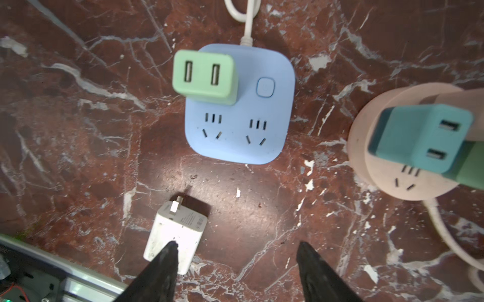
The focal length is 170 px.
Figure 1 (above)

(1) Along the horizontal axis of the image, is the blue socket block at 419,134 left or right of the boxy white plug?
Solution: right
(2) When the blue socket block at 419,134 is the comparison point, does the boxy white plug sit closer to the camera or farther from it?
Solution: farther
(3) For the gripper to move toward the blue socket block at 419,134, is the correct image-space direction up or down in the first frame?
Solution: up
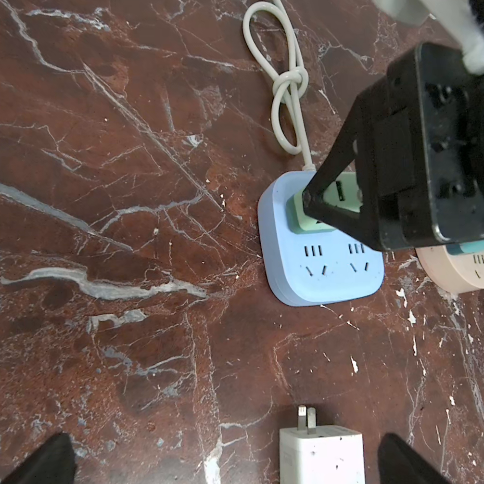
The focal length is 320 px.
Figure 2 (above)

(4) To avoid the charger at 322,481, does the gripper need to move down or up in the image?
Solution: up
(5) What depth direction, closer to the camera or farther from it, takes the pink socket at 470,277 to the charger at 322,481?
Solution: closer
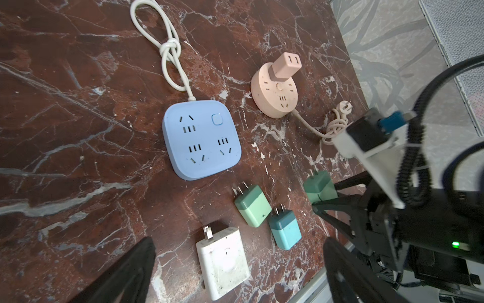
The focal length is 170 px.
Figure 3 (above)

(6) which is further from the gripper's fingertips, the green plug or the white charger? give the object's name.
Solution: the green plug
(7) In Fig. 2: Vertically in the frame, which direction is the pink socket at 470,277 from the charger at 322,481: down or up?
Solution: up
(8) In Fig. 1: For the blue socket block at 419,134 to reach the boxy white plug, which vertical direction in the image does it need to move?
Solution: down
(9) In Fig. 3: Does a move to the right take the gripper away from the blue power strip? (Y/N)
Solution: Y
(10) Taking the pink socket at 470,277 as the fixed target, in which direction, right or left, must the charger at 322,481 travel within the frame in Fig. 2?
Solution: right
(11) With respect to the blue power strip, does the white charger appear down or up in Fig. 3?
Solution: down
